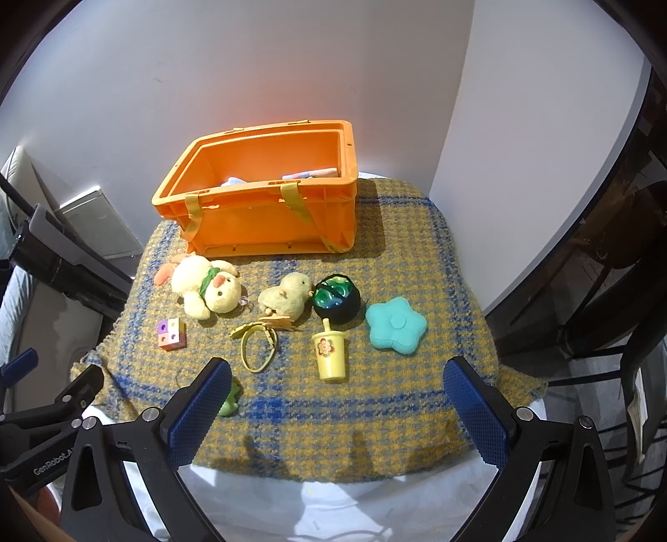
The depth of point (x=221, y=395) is 95 mm.
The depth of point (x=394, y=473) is 260 mm.
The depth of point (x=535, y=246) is 276 mm.
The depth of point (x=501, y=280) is 333 mm.
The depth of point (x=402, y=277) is 373 mm.
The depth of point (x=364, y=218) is 433 mm.
